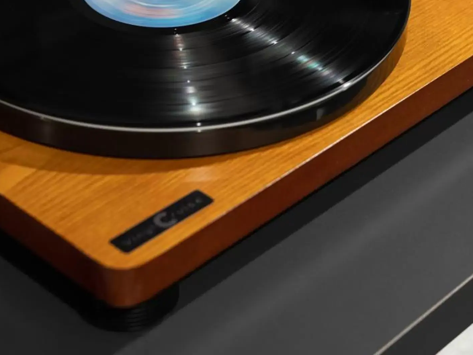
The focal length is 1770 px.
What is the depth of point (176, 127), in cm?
95.3
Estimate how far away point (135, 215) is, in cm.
93.0
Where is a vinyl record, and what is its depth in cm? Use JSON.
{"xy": [155, 15], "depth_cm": 105.6}
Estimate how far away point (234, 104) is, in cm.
97.0
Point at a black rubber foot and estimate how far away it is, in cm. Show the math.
Position in the image: (130, 314)
Edge pixels: (84, 319), (177, 302)
Span in pixels = √((177 - 84)² + (319 - 302)²) = 95 px
Physical span ≈ 5.1 cm
Distance from the camera = focal length · physical span / span in pixels = 1770 · 5.1 / 95 = 95.0 cm
